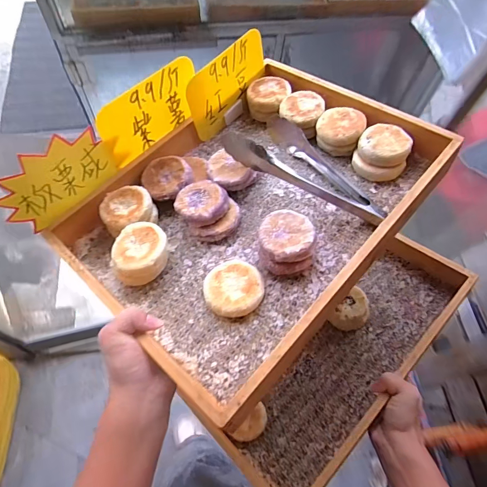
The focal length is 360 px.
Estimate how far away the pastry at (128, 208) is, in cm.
41.8
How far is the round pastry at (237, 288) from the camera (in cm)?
37.4
